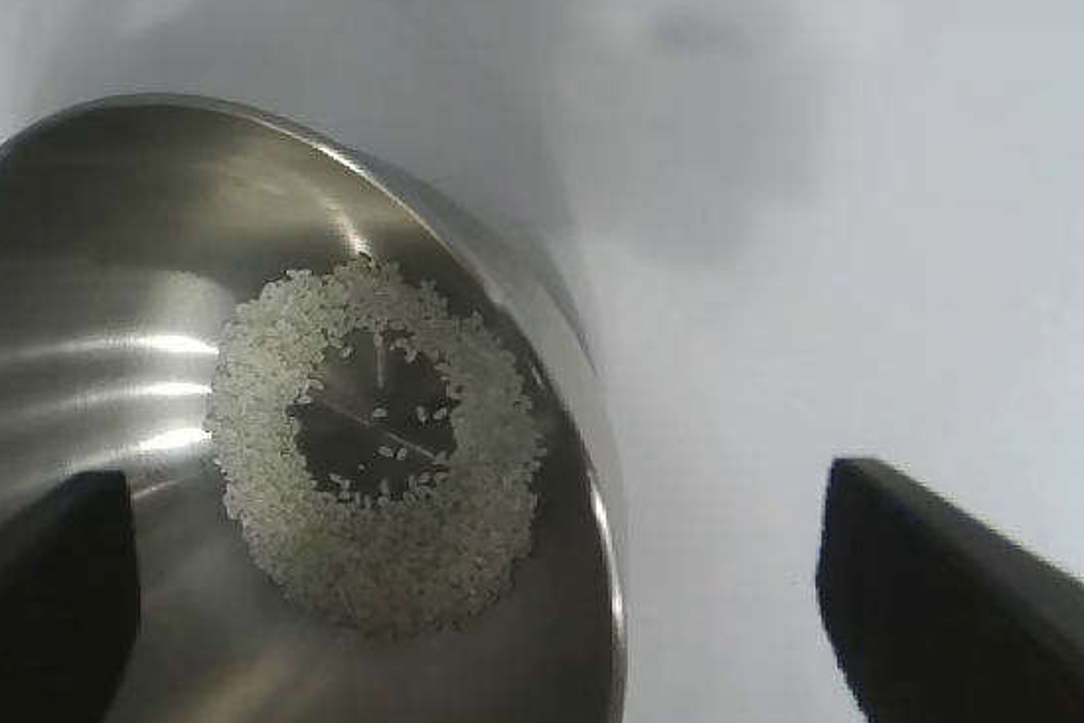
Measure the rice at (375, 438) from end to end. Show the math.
Real size ~ 10.5 cm
Edge pixels: (337, 267), (418, 630)
Size in the image = sqrt((418 - 337)**2 + (630 - 267)**2) = 372 px
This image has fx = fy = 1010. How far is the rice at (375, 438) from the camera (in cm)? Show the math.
Depth = focal length * real size / size in the image = 1010 * 10.5 / 372 = 28.5 cm
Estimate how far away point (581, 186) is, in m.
0.267
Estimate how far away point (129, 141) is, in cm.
22.7
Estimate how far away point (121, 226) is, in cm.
26.2
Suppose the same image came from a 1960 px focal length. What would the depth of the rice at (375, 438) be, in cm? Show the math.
Depth = focal length * real size / size in the image = 1960 * 10.5 / 372 = 55.3 cm
